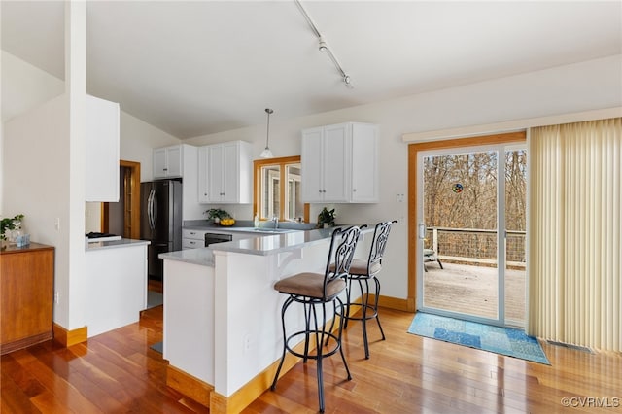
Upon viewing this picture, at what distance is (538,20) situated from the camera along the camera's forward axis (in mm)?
2250

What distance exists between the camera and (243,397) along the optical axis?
69.6 inches

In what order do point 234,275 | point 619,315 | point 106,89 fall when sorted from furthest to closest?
point 106,89 > point 619,315 > point 234,275

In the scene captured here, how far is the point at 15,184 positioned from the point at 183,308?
311 cm

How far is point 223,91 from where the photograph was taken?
387 cm

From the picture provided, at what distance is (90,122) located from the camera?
2855 mm

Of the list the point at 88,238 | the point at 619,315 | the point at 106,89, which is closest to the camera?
the point at 619,315

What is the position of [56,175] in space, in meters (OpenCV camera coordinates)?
(-2.44, -0.30, 2.70)

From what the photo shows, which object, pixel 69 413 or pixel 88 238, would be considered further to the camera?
pixel 88 238

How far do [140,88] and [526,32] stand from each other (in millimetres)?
4555

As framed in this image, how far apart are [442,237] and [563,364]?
1.51 meters

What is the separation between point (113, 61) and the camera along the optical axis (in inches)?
138

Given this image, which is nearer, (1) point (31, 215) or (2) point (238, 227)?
(1) point (31, 215)

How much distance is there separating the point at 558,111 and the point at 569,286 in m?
1.68

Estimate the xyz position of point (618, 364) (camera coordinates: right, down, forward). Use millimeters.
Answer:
(2533, 1301, 2320)

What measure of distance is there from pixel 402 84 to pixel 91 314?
406 cm

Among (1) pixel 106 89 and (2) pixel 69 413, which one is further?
(1) pixel 106 89

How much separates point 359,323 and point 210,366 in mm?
1834

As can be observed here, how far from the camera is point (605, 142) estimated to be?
2535 millimetres

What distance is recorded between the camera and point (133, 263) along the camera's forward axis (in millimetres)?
3094

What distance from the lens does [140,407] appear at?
178 cm

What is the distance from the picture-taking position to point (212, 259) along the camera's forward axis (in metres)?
1.83

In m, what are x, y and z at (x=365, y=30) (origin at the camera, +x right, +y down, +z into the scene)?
(0.49, -1.59, 2.53)
